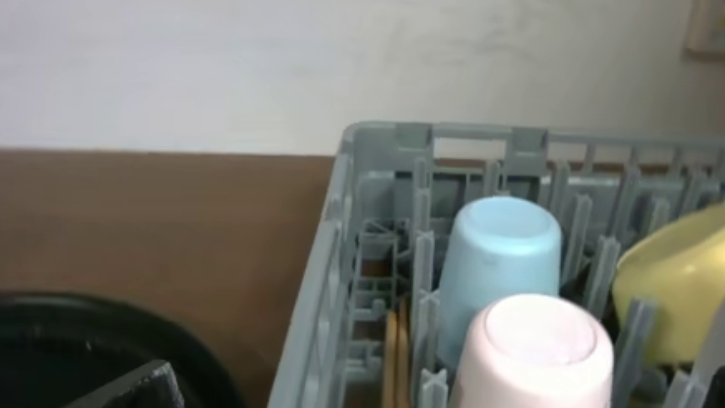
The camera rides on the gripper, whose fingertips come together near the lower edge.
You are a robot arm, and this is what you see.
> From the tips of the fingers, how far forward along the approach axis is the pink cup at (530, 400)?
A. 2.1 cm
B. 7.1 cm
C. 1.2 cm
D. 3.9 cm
B
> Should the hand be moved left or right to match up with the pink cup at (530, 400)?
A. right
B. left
A
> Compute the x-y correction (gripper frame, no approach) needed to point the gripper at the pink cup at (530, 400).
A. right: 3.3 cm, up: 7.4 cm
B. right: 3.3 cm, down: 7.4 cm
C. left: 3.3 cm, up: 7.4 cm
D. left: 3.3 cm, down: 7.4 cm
B
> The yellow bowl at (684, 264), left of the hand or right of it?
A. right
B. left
A
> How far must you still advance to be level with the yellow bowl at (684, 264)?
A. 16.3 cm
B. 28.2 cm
A
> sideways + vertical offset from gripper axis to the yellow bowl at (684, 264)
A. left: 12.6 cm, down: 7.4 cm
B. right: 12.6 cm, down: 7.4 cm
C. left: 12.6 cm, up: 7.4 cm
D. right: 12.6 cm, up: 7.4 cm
B
